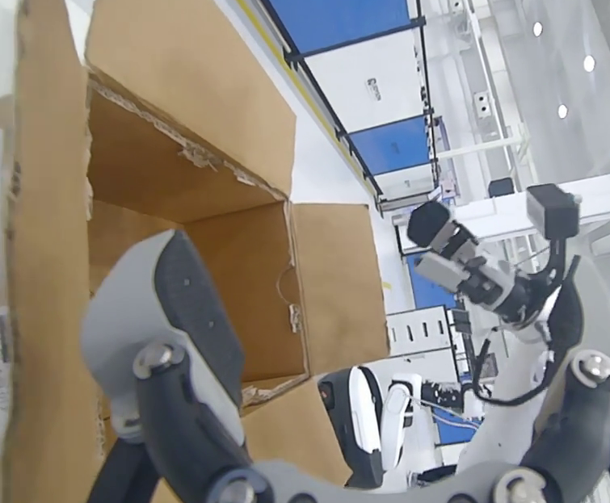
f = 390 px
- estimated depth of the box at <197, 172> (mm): 401
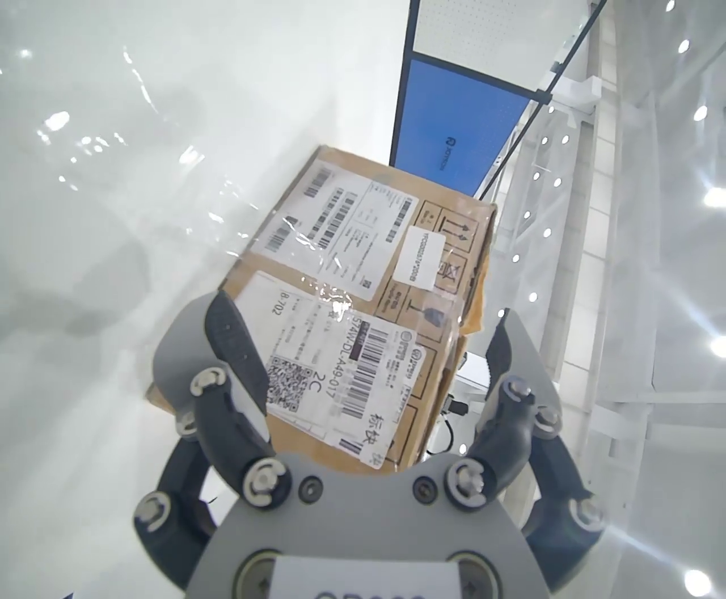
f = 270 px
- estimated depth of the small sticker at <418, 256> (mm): 204
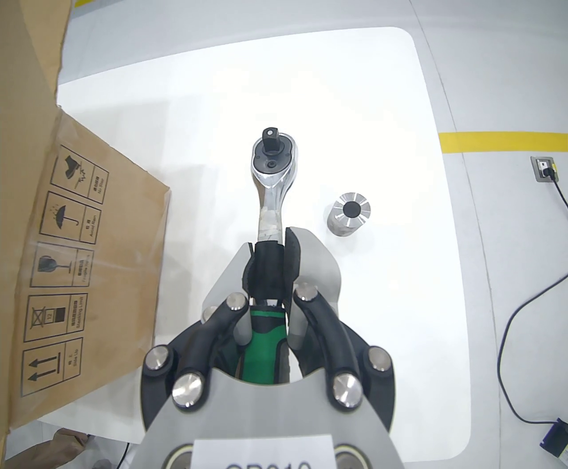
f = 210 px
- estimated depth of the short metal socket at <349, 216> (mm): 222
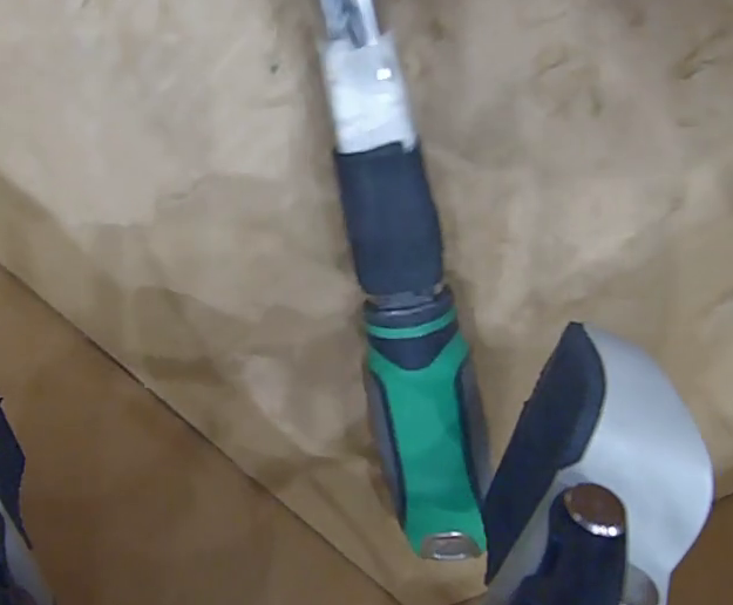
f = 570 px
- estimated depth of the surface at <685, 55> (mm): 120
